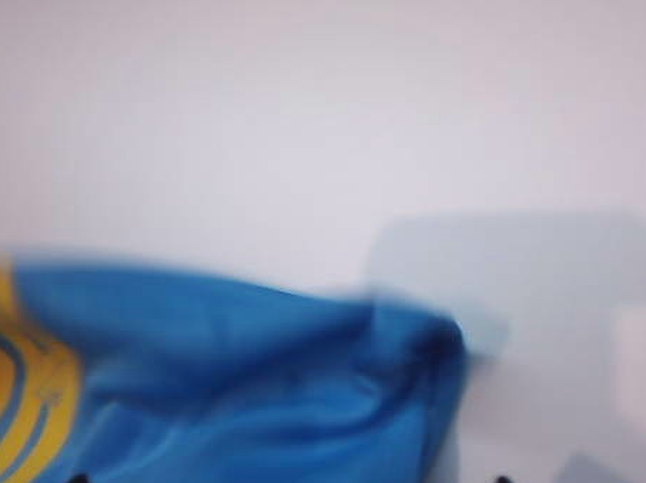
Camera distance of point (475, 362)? 19.3 cm
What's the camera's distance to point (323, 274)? 23.6 cm
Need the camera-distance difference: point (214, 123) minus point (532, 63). 8.2 cm
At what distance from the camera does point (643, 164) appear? 18.7 cm
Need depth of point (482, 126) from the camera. 22.3 cm
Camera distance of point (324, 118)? 26.6 cm
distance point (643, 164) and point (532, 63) 5.6 cm
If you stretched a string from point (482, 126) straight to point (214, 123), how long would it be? 13.3 cm
